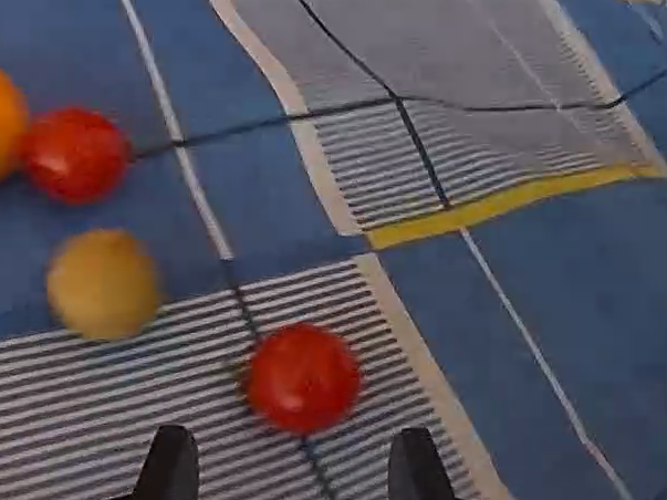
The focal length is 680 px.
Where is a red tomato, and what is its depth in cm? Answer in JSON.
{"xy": [304, 377], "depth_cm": 15.5}
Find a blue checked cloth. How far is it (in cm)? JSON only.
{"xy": [605, 222], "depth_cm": 23.9}
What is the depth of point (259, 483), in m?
0.158
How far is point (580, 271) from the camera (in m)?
0.223
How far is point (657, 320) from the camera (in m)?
0.221
